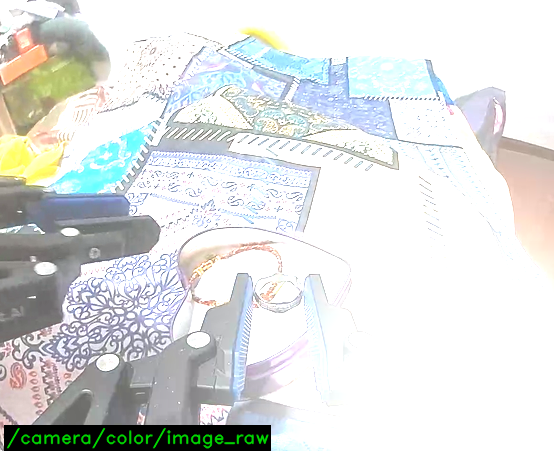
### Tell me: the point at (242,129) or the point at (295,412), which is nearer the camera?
the point at (295,412)

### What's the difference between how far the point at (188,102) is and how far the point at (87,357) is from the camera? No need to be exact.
about 27 centimeters

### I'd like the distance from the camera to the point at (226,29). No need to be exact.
about 117 centimeters

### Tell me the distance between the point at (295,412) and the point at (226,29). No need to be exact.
about 147 centimeters

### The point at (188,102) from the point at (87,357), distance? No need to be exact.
about 38 centimeters

